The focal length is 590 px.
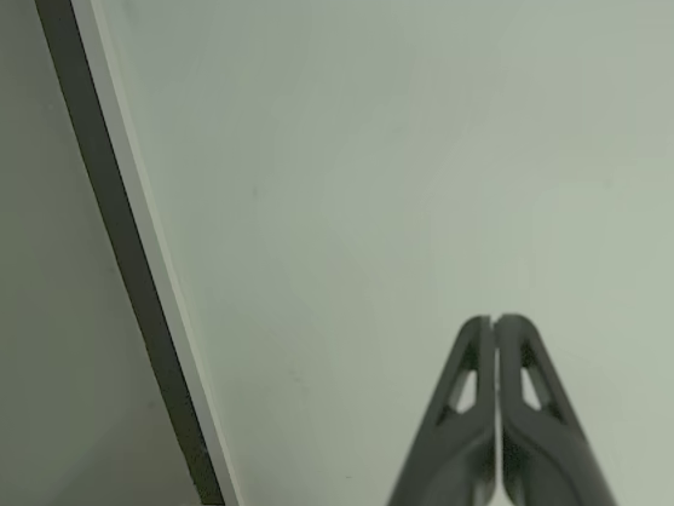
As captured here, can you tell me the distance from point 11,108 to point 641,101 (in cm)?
65.4

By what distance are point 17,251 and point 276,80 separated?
322 mm

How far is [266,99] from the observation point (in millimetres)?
698

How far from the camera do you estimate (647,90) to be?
22.76 inches

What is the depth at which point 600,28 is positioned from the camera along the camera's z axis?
568 millimetres

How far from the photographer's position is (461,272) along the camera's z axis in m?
0.731

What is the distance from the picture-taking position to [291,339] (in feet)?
2.771

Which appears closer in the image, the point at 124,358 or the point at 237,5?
the point at 237,5

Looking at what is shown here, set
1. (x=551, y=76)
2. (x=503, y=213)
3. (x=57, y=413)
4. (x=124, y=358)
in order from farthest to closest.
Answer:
(x=124, y=358)
(x=57, y=413)
(x=503, y=213)
(x=551, y=76)

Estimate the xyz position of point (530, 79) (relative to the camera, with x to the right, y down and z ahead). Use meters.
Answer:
(0.203, -0.186, 0.608)

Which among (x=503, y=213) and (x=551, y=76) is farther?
(x=503, y=213)

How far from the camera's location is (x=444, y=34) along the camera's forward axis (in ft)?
2.012

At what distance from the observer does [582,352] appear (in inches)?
29.04

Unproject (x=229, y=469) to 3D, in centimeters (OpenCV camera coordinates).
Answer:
(-16.9, 34.9, 99.6)

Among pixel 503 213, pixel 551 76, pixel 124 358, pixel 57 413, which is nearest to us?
pixel 551 76

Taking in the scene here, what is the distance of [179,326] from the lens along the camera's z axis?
2.842 feet

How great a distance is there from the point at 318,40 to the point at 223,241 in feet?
0.928

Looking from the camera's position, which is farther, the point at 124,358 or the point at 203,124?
the point at 124,358

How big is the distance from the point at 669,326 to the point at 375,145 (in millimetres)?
437

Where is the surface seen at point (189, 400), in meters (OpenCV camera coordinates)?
(-0.210, 0.217, 0.928)

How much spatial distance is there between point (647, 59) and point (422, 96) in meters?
0.241

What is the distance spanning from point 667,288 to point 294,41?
52.2 cm

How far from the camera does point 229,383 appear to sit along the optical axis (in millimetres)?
910
